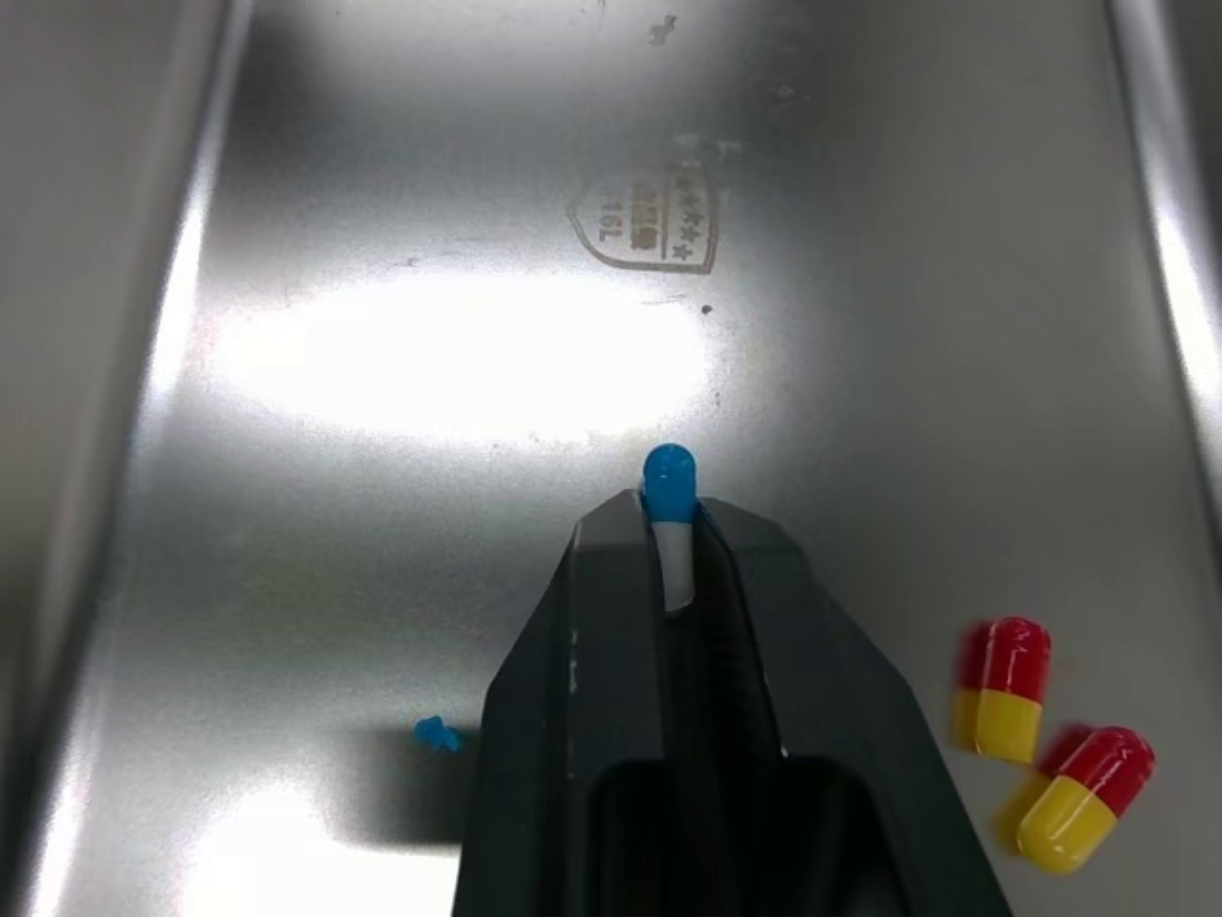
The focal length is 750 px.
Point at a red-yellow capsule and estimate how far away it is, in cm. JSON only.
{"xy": [969, 677], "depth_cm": 10.1}
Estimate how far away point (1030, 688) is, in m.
0.097
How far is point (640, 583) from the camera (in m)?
0.075
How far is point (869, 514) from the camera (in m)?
0.106
